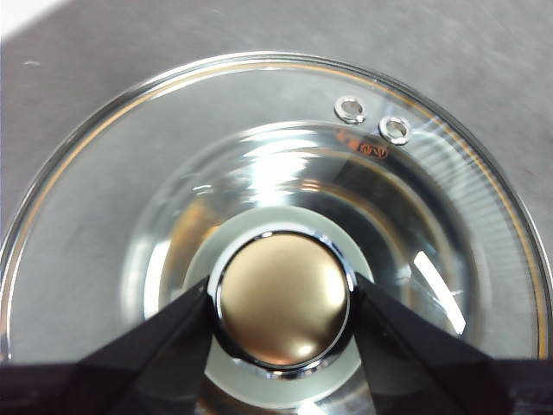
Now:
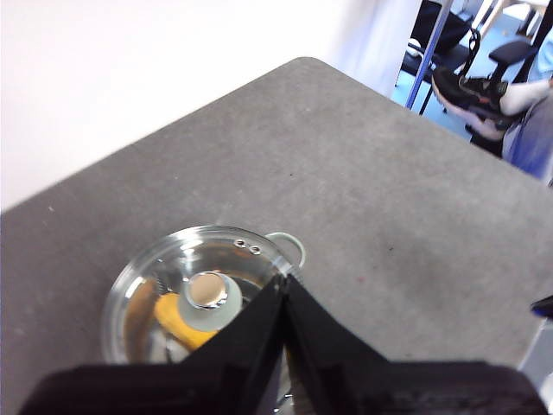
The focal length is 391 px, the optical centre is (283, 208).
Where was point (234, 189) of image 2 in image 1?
[303, 37]
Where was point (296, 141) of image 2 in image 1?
out of view
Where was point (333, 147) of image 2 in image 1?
out of view
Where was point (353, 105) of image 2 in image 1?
out of view
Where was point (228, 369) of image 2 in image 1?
on the gripper
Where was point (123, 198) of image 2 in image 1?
[133, 49]
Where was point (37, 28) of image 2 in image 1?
out of view
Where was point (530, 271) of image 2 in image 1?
out of view
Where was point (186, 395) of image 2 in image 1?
on the gripper
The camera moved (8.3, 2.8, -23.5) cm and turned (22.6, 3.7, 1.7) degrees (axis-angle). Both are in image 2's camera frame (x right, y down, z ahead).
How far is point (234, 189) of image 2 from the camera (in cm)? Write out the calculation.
Match in image 1: (303, 37)
Lens distortion: small
Corrected for the turn = (303, 37) rotated by (-22.6, -3.7, -1.7) degrees = (274, 201)
Shift in x = 274 - 234 = 40 px
Pixels from centre = 274 - 283 = -9 px
Depth = (focal length · move right - pixels from centre · move ahead) / shift = (391 · 8.3 - (-9) · (-23.5)) / 40 = (3245.3 - 211.5) / 40 = 3033.8 / 40 = 75.8 cm
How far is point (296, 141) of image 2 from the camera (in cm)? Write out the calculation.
Match in image 1: out of view, so can't triangulate
Depth by eye ≈ 87.1 cm
